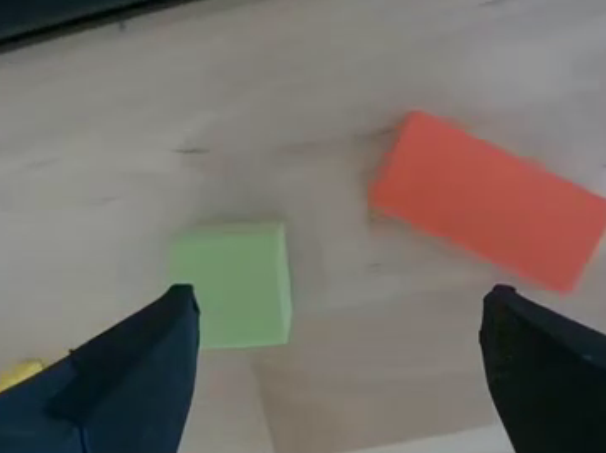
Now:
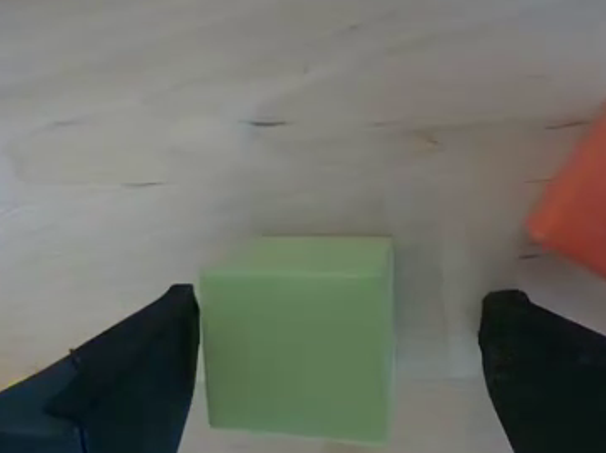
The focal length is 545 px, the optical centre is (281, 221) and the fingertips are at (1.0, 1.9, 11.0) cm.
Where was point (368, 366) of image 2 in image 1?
[274, 295]
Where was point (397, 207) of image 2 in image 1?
[284, 198]
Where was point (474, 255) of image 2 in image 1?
[337, 225]
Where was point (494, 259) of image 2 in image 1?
[350, 225]
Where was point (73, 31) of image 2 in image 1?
[39, 97]
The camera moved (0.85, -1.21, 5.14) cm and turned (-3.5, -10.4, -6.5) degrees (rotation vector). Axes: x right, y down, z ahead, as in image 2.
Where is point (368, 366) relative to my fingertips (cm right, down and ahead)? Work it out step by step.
Match in image 1: (274, 295)
Lens distortion: small
Corrected for the turn = (274, 295) rotated by (3.5, 10.4, 6.5) degrees = (367, 266)
Disparity in y = 266 - 366 = -100 px
Pixels from centre = 266 - 221 = 45 px
Depth = (focal length × move down - pixels from centre × move ahead) / disparity = (545 × (-1.21) - 45 × 5.14) / (-100) = (-659.45 - 231.3) / (-100) = -890.75 / (-100) = 8.9 cm
Right of the camera = (x - centre x) × depth / focal length = (368 - 281) × 8.9 / 545 = 1.4 cm
Down from the camera = (y - centre y) × depth / focal length = (366 - 221) × 8.9 / 545 = 2.4 cm
Offset = (right, down, depth) - fingertips = (1.4, 2.4, 8.9) - (1.0, 1.9, 11.0) = (0.4, 0.5, -2.1) cm
If I closed now, would that point be between the fingertips? yes
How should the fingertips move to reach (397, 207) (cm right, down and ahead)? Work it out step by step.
Match in image 1: (284, 198)
Lens distortion: small
Corrected for the turn = (284, 198) rotated by (3.5, 10.4, 6.5) degrees = (389, 170)
Disparity in y = 170 - 207 = -37 px
Pixels from centre = 170 - 221 = -51 px
Depth = (focal length × move down - pixels from centre × move ahead) / disparity = (545 × (-1.21) - (-51) × 5.14) / (-37) = (-659.45 - (-262.14)) / (-37) = -397.31 / (-37) = 10.7 cm
Right of the camera = (x - centre x) × depth / focal length = (397 - 281) × 10.7 / 545 = 2.3 cm
Down from the camera = (y - centre y) × depth / focal length = (207 - 221) × 10.7 / 545 = -0.3 cm
Offset = (right, down, depth) - fingertips = (2.3, -0.3, 10.7) - (1.0, 1.9, 11.0) = (1.3, -2.2, -0.3) cm
If I closed now, would that point be between the fingertips? no
